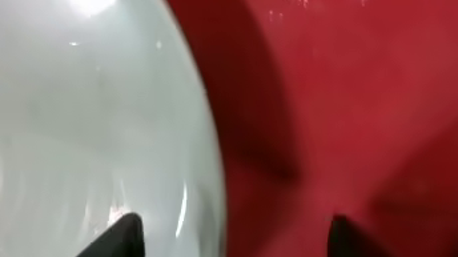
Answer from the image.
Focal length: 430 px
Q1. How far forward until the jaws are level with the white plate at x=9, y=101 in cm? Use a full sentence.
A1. The white plate at x=9, y=101 lies ahead of the gripper tips, along the gripper axis, by 2.8cm.

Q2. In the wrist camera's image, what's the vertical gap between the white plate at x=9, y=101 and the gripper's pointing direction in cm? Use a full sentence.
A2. Looking through the wrist camera, the vertical separation between the gripper's forward line and the white plate at x=9, y=101 is 1.8cm up.

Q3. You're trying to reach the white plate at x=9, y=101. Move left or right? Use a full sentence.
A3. Aligning the TCP with the white plate at x=9, y=101 requires a shift to the left.

